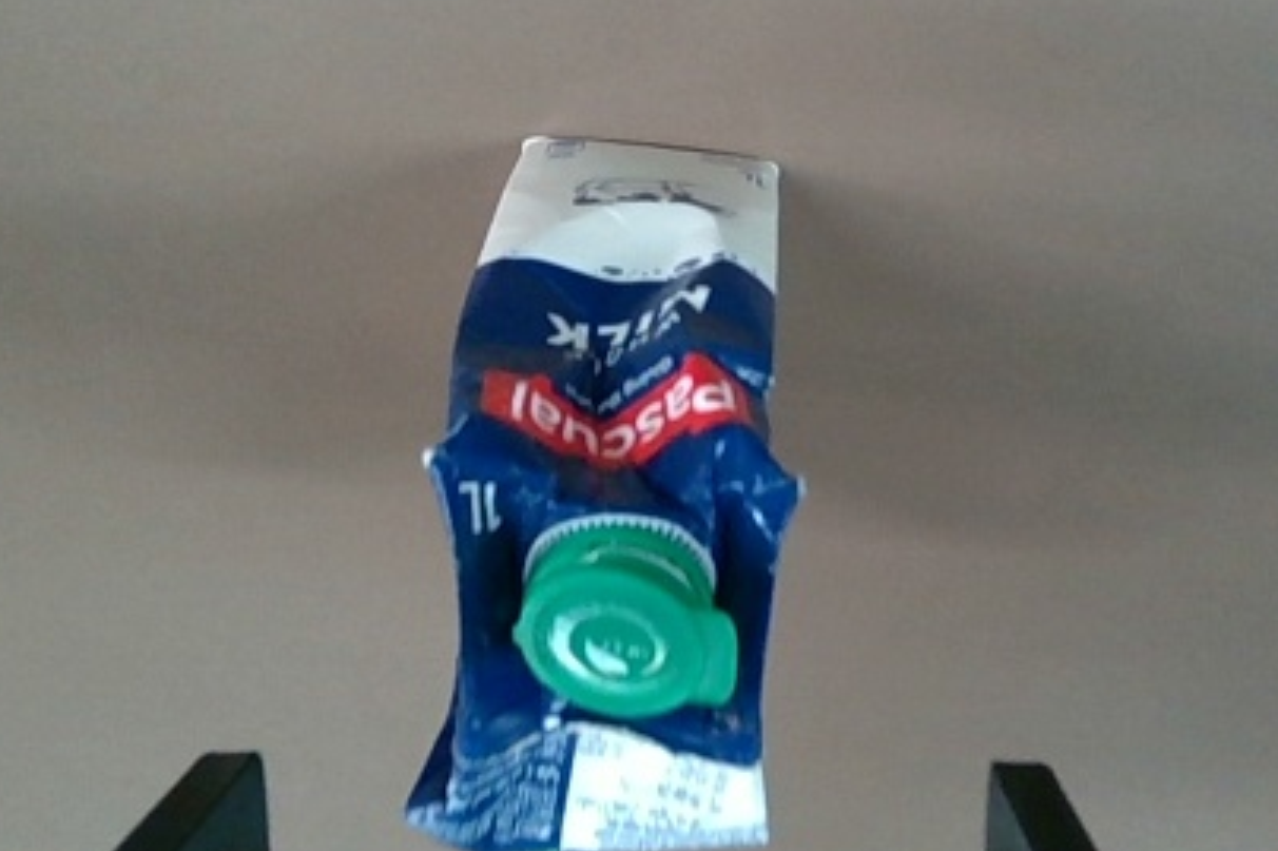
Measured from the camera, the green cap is 19.4 cm away.
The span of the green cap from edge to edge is 3.2 cm.
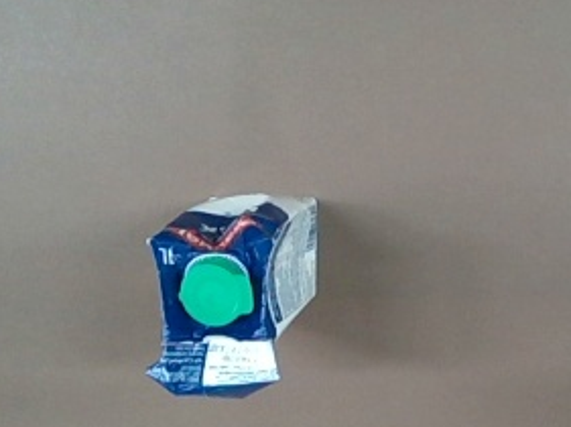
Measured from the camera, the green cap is 36.6 cm away.
